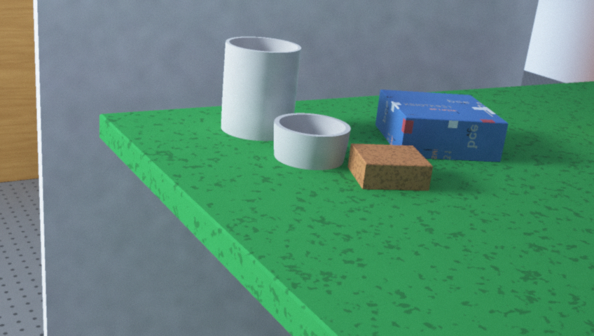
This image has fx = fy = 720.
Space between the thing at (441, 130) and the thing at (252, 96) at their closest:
0.106 m
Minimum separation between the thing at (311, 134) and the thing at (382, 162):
0.005 m
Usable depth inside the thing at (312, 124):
0.033 m
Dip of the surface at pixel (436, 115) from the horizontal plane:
1 degree
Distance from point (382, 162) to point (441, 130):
0.123 m
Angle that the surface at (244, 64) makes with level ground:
90 degrees
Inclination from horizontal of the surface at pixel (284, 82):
90 degrees
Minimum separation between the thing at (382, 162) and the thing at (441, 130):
0.034 m
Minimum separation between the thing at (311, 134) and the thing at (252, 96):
0.019 m
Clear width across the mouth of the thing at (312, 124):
0.067 m
